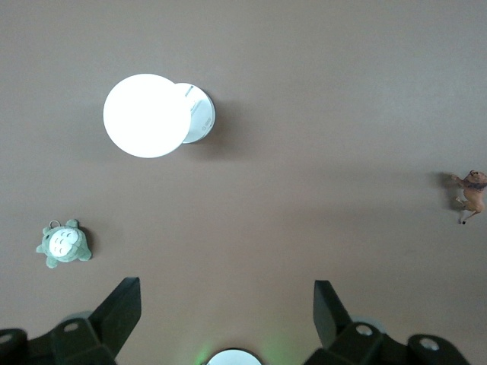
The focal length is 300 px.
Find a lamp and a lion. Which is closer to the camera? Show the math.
Lamp: at (153, 114), depth ≈ 39.8 cm
Lion: at (474, 184), depth ≈ 56.1 cm
Depths: 39.8 < 56.1
Answer: lamp
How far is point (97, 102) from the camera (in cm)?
61.9
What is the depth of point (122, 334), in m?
0.130
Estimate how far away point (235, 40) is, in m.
0.586
